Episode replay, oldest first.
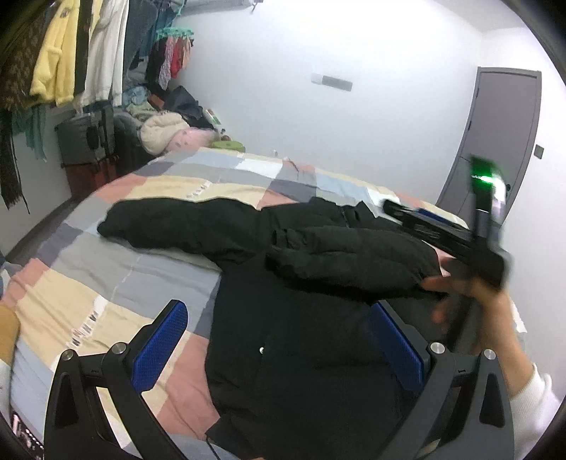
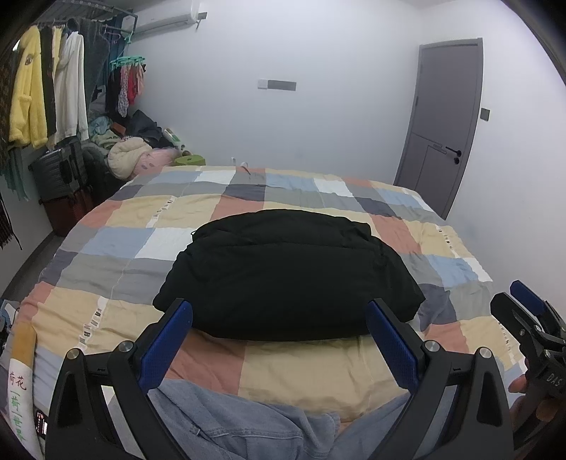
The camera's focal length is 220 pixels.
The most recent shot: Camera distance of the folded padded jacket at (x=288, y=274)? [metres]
approx. 0.38 meters
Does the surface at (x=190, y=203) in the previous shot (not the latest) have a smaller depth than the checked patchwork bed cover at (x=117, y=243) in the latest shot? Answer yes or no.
yes
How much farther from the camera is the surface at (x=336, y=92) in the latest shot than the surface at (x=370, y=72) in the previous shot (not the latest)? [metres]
0.33 meters
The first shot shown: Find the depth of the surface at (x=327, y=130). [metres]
approx. 1.79 meters
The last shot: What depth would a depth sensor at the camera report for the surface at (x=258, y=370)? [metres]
approx. 0.35 meters
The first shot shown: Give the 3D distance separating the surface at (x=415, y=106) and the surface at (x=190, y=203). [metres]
approx. 2.10 meters
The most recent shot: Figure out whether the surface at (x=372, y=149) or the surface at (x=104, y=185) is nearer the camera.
the surface at (x=104, y=185)
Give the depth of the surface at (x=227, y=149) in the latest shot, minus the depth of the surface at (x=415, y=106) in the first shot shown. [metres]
0.59 meters
